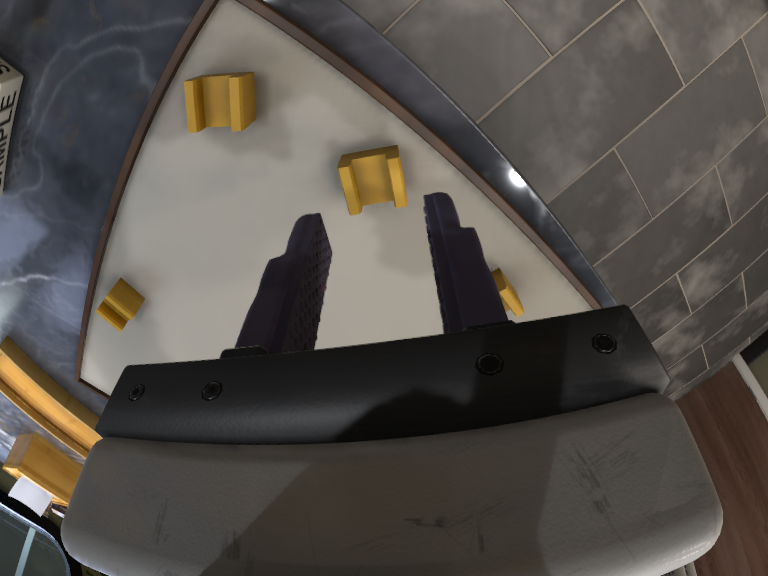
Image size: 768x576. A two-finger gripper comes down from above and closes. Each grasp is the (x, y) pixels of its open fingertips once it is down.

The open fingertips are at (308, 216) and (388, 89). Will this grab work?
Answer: No

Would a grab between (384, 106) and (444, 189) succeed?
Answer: No

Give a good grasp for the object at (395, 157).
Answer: [[325, 184], [424, 167]]

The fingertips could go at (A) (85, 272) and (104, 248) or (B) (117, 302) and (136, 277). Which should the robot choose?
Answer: B

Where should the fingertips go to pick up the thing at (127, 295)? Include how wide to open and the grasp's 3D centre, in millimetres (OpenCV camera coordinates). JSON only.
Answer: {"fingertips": [[107, 269], [150, 314]], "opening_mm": 49, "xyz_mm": [-190, 4, 242]}

